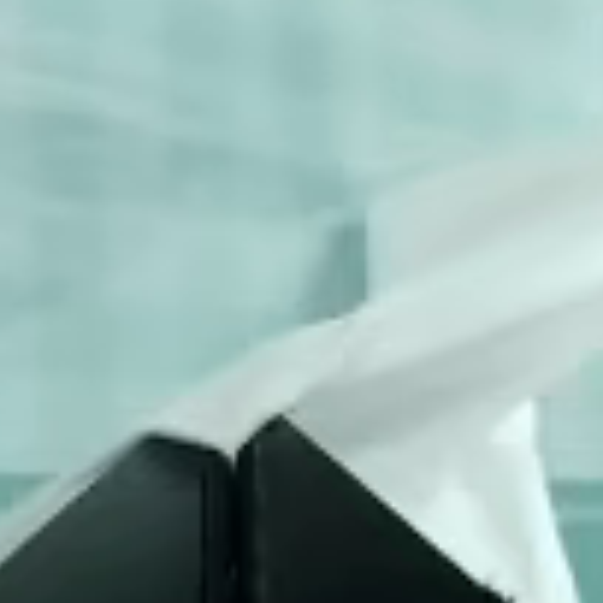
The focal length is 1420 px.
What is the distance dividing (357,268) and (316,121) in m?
0.080

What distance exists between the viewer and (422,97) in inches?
31.77

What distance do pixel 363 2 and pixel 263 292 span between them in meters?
0.203

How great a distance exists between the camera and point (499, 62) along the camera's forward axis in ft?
2.852

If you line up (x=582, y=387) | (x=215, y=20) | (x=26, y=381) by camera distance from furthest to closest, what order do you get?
(x=582, y=387), (x=215, y=20), (x=26, y=381)

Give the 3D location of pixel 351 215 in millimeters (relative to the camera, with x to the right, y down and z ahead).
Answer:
(26, -45, 738)

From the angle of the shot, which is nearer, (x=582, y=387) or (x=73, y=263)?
(x=73, y=263)

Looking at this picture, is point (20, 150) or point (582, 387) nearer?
point (20, 150)

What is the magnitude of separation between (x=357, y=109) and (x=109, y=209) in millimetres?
192

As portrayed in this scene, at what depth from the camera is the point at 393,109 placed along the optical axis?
78.4cm

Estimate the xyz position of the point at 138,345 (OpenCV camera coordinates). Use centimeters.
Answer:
(-7.1, 1.9, 61.8)

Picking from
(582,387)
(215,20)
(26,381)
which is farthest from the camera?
(582,387)

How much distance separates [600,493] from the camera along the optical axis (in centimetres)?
84.7

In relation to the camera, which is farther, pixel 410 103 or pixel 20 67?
pixel 410 103

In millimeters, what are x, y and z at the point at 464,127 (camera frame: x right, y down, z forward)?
(95, -102, 828)

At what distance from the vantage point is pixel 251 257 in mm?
679

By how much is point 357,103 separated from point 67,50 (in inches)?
7.56

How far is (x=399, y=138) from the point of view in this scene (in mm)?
782

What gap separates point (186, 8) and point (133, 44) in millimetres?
44

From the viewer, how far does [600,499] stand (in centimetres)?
84.5

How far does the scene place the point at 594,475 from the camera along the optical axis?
84.7cm

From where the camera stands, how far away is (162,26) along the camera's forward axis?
0.673 metres

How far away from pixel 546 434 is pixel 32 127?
369 millimetres
